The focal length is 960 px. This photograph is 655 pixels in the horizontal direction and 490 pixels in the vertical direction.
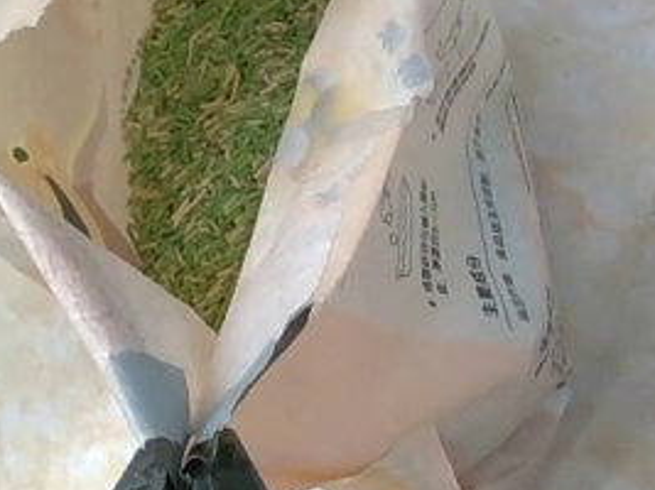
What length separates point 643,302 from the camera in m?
0.32

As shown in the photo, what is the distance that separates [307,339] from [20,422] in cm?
31.1

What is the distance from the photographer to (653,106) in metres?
0.35

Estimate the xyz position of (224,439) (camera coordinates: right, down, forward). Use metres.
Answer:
(-0.014, 0.027, 0.129)

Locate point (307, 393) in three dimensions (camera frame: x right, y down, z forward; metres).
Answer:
(-0.003, 0.023, 0.147)

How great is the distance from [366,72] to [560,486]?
200 millimetres

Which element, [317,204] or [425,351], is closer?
[317,204]

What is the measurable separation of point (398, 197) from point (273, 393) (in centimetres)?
3.6

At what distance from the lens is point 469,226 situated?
18.3 cm

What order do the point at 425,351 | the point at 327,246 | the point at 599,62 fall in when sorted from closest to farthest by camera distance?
the point at 327,246 → the point at 425,351 → the point at 599,62

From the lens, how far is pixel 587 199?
0.34 meters

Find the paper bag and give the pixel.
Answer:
(459, 182)

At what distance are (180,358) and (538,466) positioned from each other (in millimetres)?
204

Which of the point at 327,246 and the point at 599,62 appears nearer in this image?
the point at 327,246

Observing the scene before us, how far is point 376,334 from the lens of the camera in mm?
153

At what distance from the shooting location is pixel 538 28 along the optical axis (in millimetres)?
378

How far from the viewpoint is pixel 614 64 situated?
0.36 metres

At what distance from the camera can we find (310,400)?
0.15 metres
